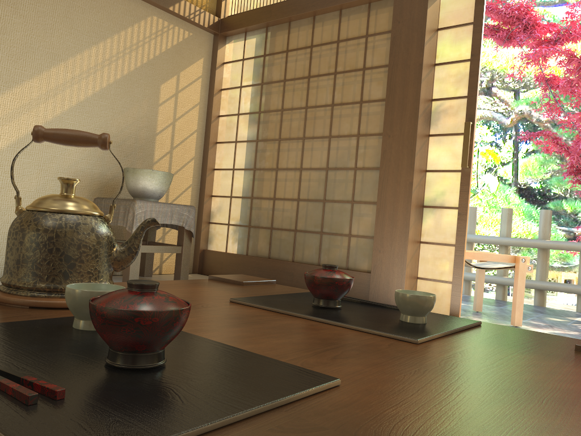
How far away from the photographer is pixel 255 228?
14.2 feet

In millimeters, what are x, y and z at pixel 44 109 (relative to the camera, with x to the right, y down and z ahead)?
(-1720, -760, 3519)

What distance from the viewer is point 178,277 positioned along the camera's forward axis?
3737mm

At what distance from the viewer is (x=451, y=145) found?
11.2 feet

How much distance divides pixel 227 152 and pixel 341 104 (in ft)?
4.13

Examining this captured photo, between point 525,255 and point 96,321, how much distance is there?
916 centimetres

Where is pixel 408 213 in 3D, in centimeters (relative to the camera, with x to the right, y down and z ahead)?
(79, -3, 337)

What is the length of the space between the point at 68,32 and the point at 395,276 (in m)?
2.89

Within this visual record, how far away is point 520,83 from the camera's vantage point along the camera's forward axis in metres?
8.78

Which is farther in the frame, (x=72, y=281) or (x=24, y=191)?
(x=24, y=191)

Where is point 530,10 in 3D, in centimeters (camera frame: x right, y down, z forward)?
(295, -255, 618)

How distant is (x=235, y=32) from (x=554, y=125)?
20.8 feet

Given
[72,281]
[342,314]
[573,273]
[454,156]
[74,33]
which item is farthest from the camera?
[573,273]

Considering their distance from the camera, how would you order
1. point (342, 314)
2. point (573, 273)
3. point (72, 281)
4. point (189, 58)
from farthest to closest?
point (573, 273), point (189, 58), point (342, 314), point (72, 281)

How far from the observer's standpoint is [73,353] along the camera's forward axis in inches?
20.7

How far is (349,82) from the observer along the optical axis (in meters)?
3.84

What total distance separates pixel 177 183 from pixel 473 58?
2.60 meters

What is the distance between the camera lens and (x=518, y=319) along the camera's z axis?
3.81 m

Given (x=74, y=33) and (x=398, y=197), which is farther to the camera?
(x=74, y=33)

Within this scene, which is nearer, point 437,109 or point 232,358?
point 232,358

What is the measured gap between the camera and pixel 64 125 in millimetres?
3637

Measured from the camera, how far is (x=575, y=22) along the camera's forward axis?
5.80m

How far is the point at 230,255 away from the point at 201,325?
3702mm
